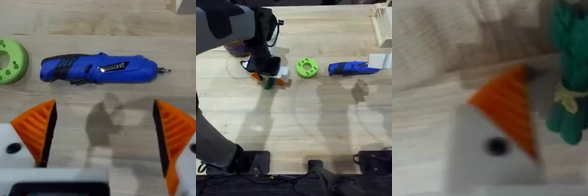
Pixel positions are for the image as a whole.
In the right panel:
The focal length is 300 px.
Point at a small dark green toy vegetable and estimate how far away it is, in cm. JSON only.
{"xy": [578, 73], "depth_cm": 16.6}
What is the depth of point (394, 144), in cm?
21.5
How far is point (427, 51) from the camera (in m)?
0.177
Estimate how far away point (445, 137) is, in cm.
21.3
